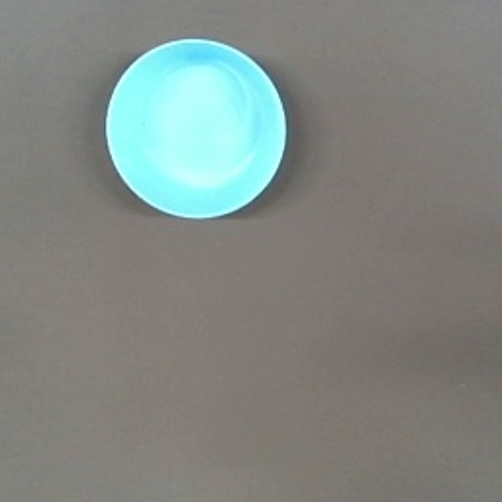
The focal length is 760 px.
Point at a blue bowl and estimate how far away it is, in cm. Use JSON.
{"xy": [195, 122], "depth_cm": 54.9}
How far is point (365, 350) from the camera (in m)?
0.595
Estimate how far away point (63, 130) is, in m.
0.549
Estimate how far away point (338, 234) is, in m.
0.572
